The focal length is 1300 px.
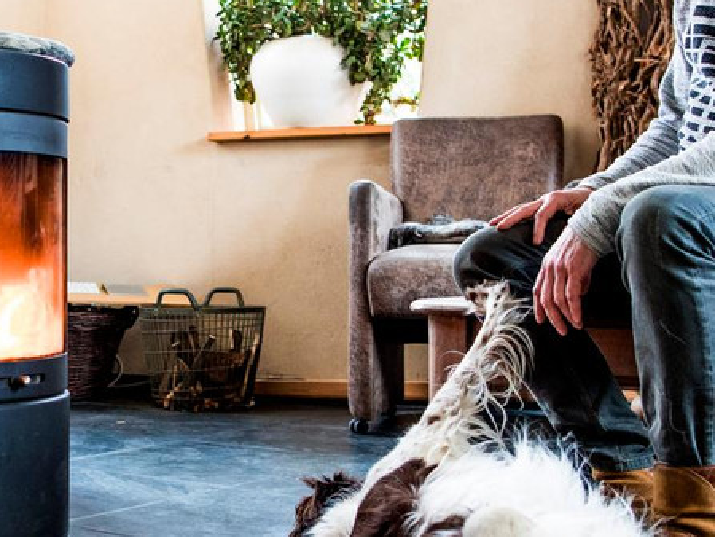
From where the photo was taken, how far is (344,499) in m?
2.07

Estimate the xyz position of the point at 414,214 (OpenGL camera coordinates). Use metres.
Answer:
(0.18, 0.18, -4.28)

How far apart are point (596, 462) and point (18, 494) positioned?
89 cm

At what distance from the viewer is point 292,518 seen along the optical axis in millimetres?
2462

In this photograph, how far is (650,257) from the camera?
176 centimetres

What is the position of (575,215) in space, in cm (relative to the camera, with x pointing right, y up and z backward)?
(30, 8, -189)

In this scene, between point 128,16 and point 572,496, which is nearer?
point 572,496

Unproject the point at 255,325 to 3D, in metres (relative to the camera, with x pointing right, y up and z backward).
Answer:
(-0.34, -0.19, -4.32)

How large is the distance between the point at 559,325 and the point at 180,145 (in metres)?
3.13

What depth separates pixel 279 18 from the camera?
4.62 meters

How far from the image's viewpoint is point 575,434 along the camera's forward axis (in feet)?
6.46

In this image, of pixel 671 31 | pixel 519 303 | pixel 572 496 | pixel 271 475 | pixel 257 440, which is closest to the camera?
pixel 572 496

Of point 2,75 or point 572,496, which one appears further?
point 2,75

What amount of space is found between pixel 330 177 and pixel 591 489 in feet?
9.81

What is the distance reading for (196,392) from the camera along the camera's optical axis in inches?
164

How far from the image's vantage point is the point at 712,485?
1754mm

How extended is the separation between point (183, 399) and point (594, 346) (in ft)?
7.76

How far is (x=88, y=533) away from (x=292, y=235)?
248 cm

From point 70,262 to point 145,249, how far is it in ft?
1.34

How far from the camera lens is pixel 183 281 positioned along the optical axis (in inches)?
190

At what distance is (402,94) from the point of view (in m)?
4.81

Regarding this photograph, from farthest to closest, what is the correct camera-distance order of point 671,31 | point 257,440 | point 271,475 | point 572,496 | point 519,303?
point 671,31 > point 257,440 > point 271,475 > point 519,303 > point 572,496

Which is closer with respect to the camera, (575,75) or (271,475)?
(271,475)
